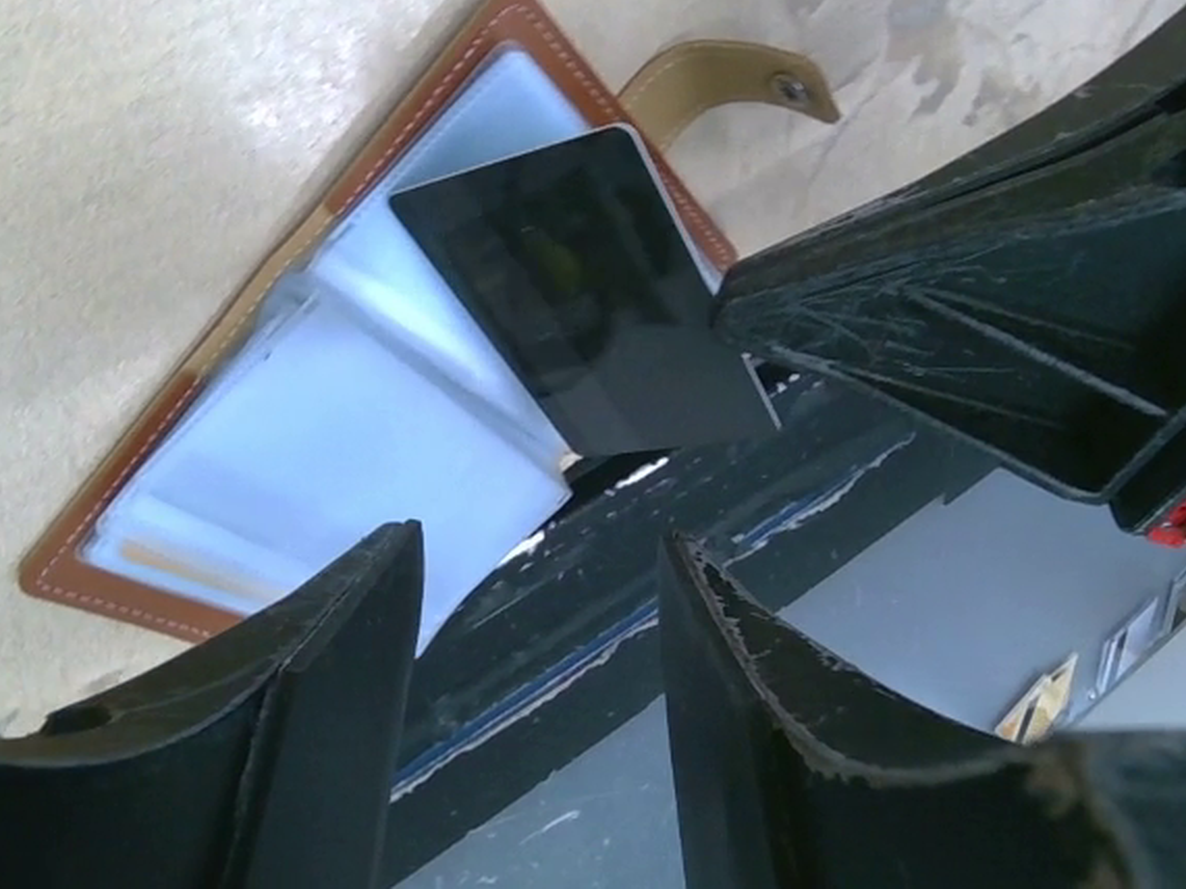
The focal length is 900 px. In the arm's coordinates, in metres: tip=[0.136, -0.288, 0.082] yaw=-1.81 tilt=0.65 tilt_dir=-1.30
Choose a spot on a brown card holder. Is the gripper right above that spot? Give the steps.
Brown card holder: pixel (709, 73)
Spot straight below the gripper: (383, 382)
Error right in the image ≈ 0.092 m
Error up in the image ≈ 0.054 m
Image right, in the arm's axes = (cos(yaw), sin(yaw)) = (cos(-1.81), sin(-1.81)) = (-0.237, -0.972)
Image up, in the arm's axes = (-sin(yaw), cos(yaw)) = (0.972, -0.237)
Move = error right · image right + error up · image up = 0.092 · (-0.237, -0.972) + 0.054 · (0.972, -0.237) = (0.031, -0.102) m
New position = tip + move = (0.136, -0.288) + (0.031, -0.102) = (0.167, -0.390) m
Distance to move = √(0.031² + (-0.102)²) = 0.107 m
Lined up (within 0.02 m)? 0.107 ≥ 0.02, so no
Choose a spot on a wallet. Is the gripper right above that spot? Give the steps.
Wallet: pixel (445, 453)
Spot straight below the gripper: (383, 382)
Error right in the image ≈ 0.013 m
Error up in the image ≈ -0.024 m
Image right, in the arm's axes = (cos(yaw), sin(yaw)) = (cos(-1.81), sin(-1.81)) = (-0.237, -0.972)
Image up, in the arm's axes = (-sin(yaw), cos(yaw)) = (0.972, -0.237)
Move = error right · image right + error up · image up = 0.013 · (-0.237, -0.972) + (-0.024) · (0.972, -0.237) = (-0.026, -0.007) m
New position = tip + move = (0.136, -0.288) + (-0.026, -0.007) = (0.110, -0.295) m
Distance to move = √((-0.026)² + (-0.007)²) = 0.027 m
Lined up (within 0.02 m)? 0.027 ≥ 0.02, so no
